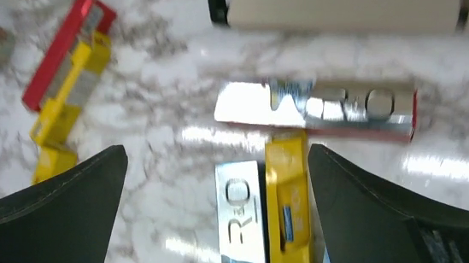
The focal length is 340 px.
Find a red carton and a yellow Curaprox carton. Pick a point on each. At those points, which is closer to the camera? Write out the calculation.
Red carton: at (89, 16), depth: about 48.1 cm
Yellow Curaprox carton: at (287, 184), depth: about 31.4 cm
Comparison: 31.4 < 48.1
Answer: yellow Curaprox carton
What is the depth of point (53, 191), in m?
0.093
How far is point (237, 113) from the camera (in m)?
0.342
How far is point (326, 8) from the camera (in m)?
0.343
